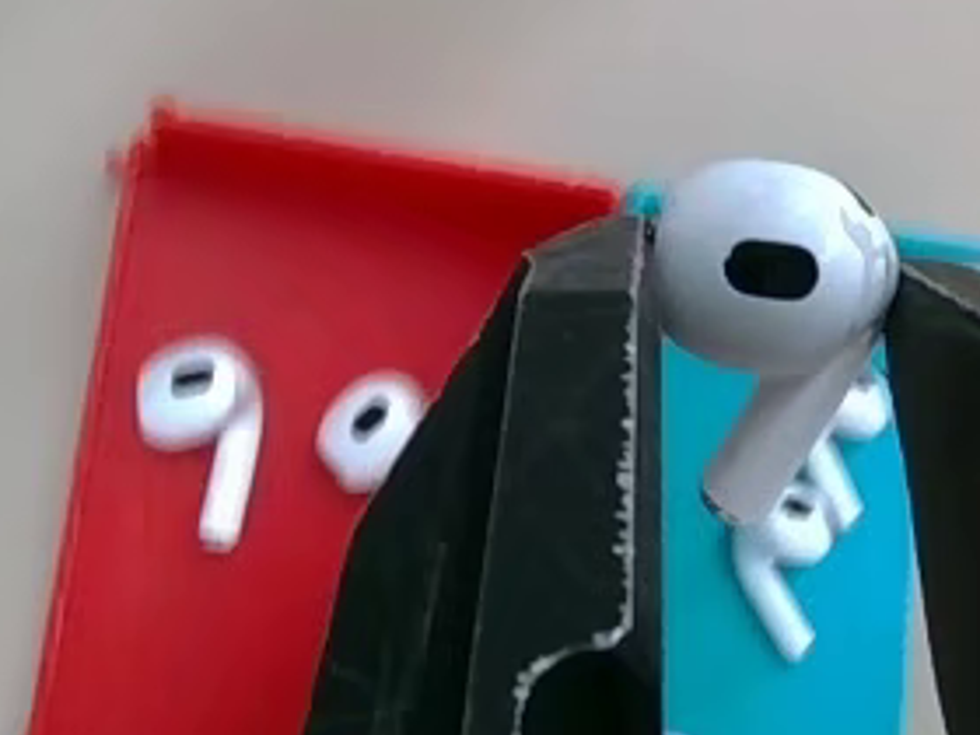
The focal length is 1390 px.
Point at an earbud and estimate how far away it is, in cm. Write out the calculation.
Position in the image: (768, 267)
Edges: (697, 352), (887, 304)
Span in the image = √((887 − 697)² + (352 − 304)²) = 196 px
Physical span ≈ 1.4 cm
Distance from the camera = focal length × physical span / span in the image = 1390 × 1.4 / 196 = 9.9 cm
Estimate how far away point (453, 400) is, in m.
0.074
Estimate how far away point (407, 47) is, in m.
0.239
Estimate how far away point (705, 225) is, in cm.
9.8
